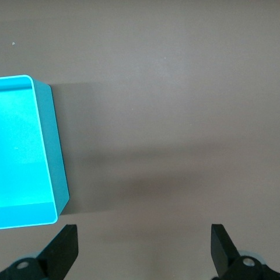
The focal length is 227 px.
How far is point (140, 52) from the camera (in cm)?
53.2
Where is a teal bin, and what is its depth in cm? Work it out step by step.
Pixel: (52, 151)
Edge pixels: (7, 76), (21, 227)
Apparent size = sqrt((21 - 7)**2 + (227 - 76)**2) = 152 px
Physical size ~ 33.0 cm
Depth = focal length * physical size / apparent size = 227 * 33.0 / 152 = 49.3 cm
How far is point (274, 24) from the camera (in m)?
0.529
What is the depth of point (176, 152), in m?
0.580
